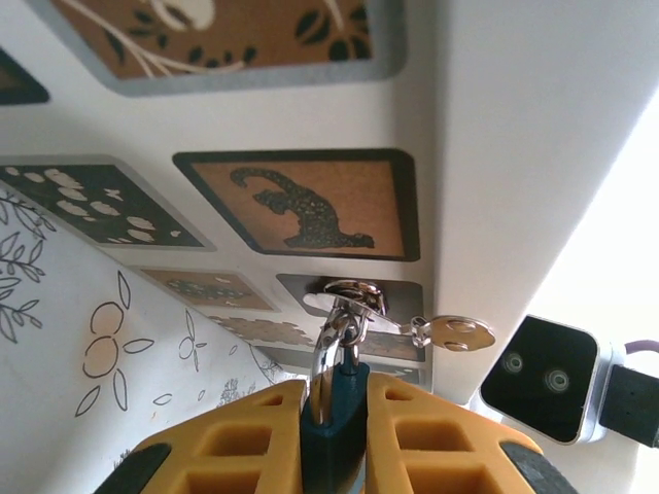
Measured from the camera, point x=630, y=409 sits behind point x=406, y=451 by 80mm.
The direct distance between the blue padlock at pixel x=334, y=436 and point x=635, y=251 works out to 756mm.
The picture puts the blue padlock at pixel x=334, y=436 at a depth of 72mm.
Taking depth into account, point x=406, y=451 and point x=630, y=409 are 127mm apart.
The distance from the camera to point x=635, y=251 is 642mm.
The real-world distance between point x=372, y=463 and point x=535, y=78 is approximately 55mm.
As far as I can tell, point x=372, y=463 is 60mm from the camera.
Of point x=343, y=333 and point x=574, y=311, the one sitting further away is point x=574, y=311.
